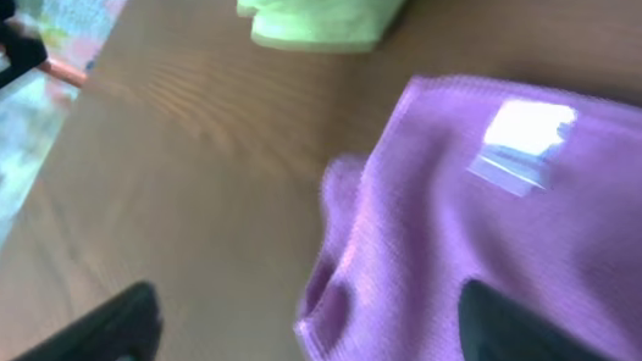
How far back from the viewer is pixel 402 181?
0.149 metres

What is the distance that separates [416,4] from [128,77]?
440 mm

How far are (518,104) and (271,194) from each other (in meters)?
0.176

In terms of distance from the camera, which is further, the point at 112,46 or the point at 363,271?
the point at 112,46

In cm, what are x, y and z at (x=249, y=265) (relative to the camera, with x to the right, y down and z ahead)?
(-4.9, 5.7, 27.0)

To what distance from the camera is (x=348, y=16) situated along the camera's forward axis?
0.250 metres

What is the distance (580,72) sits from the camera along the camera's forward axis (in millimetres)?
177

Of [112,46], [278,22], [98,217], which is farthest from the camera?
[112,46]

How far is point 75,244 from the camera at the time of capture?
472 mm

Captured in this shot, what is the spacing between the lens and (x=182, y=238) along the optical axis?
0.331 m

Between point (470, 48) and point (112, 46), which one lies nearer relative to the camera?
point (470, 48)

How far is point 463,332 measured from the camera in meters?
0.092

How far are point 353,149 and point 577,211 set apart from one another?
13.6cm

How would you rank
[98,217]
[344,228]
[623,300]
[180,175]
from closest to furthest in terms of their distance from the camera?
1. [623,300]
2. [344,228]
3. [180,175]
4. [98,217]

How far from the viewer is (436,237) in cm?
14.7

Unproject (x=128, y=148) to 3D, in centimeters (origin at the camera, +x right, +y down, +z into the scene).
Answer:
(-23.0, -3.9, 46.1)

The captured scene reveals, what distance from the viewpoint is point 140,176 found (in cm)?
41.6

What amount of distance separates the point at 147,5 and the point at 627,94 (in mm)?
621

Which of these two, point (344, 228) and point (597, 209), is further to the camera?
point (344, 228)

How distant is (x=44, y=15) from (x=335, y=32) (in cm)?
79.1

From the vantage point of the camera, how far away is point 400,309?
143mm

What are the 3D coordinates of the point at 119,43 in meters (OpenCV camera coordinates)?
(-0.327, -0.222, 0.614)

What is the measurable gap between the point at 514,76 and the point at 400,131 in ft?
0.263
